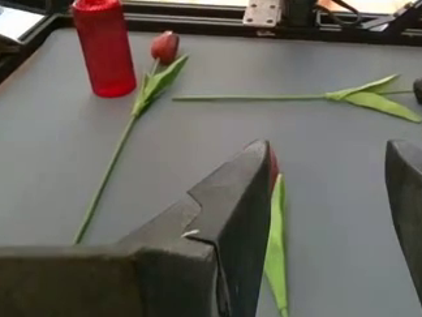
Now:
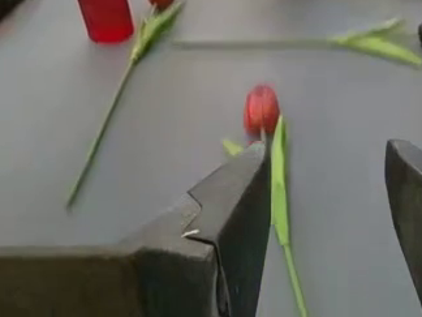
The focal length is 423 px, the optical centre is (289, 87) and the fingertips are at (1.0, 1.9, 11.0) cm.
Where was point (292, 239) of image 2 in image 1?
[289, 302]
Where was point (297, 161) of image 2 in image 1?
[295, 221]
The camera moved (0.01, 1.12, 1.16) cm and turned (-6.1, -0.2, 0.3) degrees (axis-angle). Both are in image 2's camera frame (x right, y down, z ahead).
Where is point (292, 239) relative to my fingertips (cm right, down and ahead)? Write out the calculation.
Same point in image 1: (289, 302)
Lens distortion: small
Without the rotation = (289, 302) rotated by (6.1, 0.2, -0.3) degrees = (291, 248)
Disparity in y = 248 − 239 = 9 px, too small to triangulate
Depth by eye ≈ 30.7 cm
Right of the camera = (x − centre x) × depth ÷ focal length = (292 − 289) × 30.7 ÷ 423 = 0.2 cm
Down from the camera = (y − centre y) × depth ÷ focal length = (239 − 87) × 30.7 ÷ 423 = 11.0 cm
Offset = (right, down, depth) − fingertips = (0.2, 11.0, 30.7) − (1.0, 1.9, 11.0) = (-0.8, 9.1, 19.7) cm
Would the fingertips close on that exact spot? no
